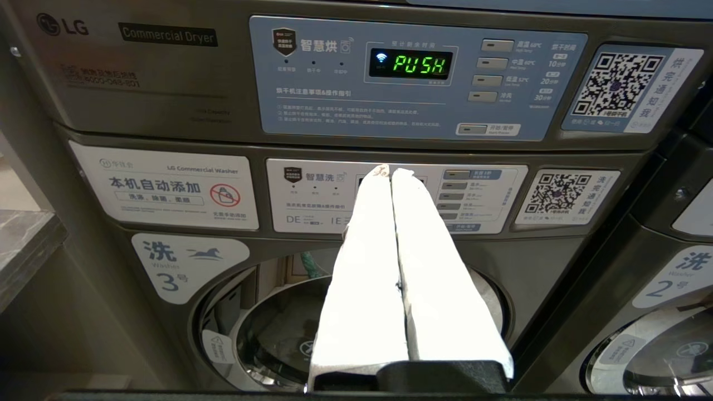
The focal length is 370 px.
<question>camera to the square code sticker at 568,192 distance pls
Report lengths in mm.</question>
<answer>438 mm</answer>
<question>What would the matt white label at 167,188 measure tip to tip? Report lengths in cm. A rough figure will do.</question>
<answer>19 cm</answer>
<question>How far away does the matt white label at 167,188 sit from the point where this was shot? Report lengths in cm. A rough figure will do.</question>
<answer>41 cm</answer>
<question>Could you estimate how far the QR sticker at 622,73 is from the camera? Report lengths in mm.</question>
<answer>340 mm</answer>
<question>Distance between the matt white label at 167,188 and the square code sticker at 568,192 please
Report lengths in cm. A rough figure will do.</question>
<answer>46 cm</answer>
